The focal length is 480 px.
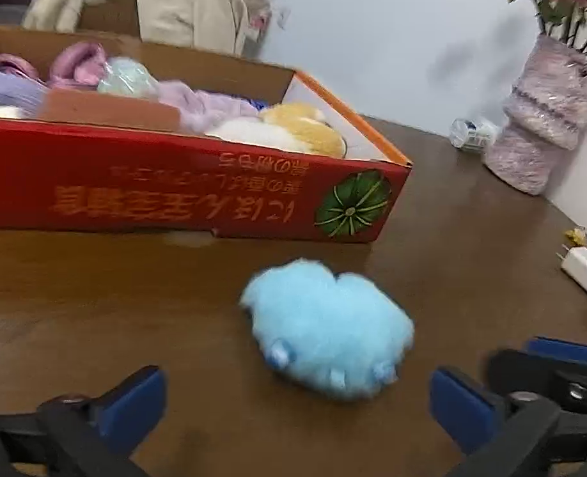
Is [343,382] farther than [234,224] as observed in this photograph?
No

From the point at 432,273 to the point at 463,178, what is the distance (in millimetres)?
296

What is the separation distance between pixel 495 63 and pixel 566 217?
35.6 centimetres

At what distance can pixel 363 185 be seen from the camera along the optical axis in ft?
1.068

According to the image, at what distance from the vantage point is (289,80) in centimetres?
49.7

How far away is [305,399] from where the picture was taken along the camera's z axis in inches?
8.75

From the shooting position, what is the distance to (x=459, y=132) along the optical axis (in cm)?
74.3

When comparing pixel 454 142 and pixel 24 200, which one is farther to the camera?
pixel 454 142

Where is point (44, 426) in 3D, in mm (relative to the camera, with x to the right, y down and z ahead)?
(-48, 36, 78)

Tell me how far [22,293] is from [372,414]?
18.8 centimetres

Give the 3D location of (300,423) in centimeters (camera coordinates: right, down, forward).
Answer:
(0.3, 8.5, 20.9)

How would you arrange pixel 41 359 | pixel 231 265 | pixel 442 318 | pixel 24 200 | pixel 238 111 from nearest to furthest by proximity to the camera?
1. pixel 41 359
2. pixel 24 200
3. pixel 231 265
4. pixel 442 318
5. pixel 238 111

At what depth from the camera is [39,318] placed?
205 mm

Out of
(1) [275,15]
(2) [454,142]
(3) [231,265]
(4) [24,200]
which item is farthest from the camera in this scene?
(1) [275,15]

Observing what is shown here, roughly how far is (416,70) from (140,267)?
3.179ft

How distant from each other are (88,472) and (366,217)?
0.300m

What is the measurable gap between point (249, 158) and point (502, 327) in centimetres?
22.5

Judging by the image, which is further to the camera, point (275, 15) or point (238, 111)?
point (275, 15)

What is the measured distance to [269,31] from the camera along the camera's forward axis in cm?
187.2

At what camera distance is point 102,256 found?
25.8 centimetres

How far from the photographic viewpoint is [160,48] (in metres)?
0.429

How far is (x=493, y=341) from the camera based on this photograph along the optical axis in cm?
31.7

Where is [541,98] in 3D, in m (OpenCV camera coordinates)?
(0.359, -0.206, 0.609)
